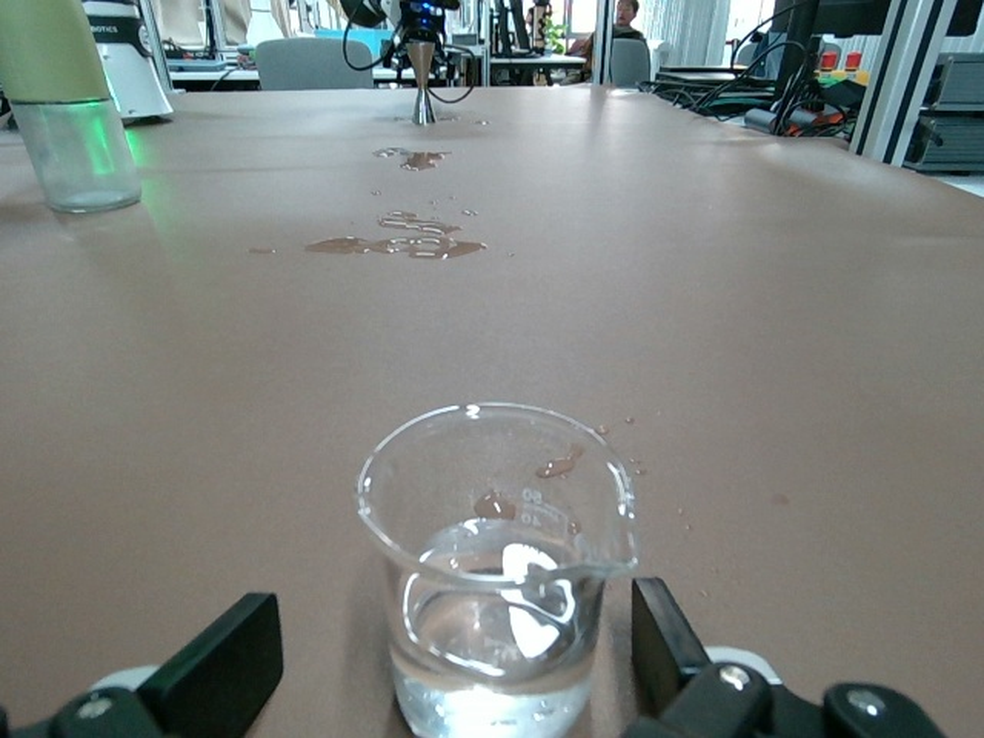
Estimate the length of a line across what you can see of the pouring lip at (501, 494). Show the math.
True size ≈ 9.0 cm
Edges: (359, 506), (630, 484)
Apparent size = √((630 - 359)² + (506 - 484)²) = 272 px
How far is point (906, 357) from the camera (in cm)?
28.1
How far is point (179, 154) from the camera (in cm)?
74.0
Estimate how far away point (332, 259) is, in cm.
39.9
